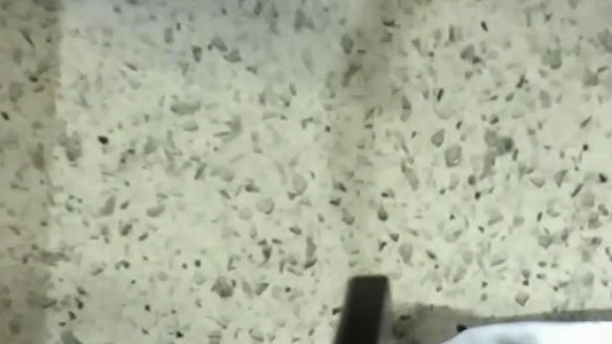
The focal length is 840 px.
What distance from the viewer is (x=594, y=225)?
22.6 centimetres

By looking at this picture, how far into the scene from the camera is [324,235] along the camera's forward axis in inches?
9.45

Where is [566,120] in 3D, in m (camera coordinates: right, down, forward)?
(0.072, -0.014, 0.225)

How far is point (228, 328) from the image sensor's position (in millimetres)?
248

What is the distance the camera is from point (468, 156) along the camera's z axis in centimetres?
23.1

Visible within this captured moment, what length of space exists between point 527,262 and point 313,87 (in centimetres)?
7.7

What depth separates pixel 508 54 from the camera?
226mm

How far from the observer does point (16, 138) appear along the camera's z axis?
0.250 meters

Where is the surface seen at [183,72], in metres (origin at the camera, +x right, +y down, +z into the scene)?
(-0.032, -0.027, 0.241)

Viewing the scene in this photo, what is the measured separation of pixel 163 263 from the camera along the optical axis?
0.248 m

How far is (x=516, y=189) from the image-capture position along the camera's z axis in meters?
0.229

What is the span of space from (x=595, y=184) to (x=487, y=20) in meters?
0.054

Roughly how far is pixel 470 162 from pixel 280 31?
6.3cm

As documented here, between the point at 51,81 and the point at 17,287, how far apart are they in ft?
0.193

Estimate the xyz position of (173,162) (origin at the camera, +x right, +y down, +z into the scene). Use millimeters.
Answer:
(-35, -2, 245)

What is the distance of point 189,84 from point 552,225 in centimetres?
10.7

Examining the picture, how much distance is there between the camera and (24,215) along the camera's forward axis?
25.3 centimetres

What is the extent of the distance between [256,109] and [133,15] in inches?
1.59
